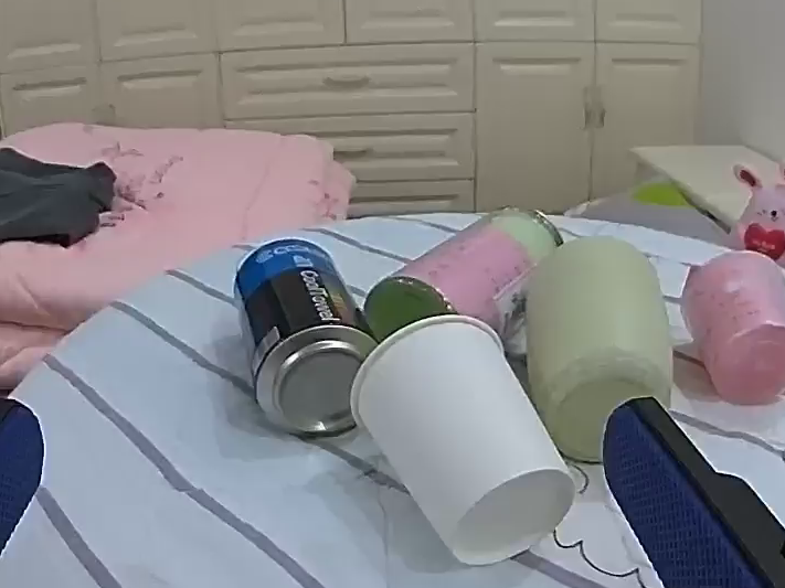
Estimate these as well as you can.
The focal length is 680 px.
<question>gripper aperture needed for the blue-black can? Tell me briefly.</question>
<answer>It's about 54 mm across.</answer>
<question>Would you say the white paper cup at pixel (441, 399) or the pale green cup at pixel (594, 320) is farther from the camera? Tell me briefly.</question>
<answer>That would be the pale green cup.</answer>
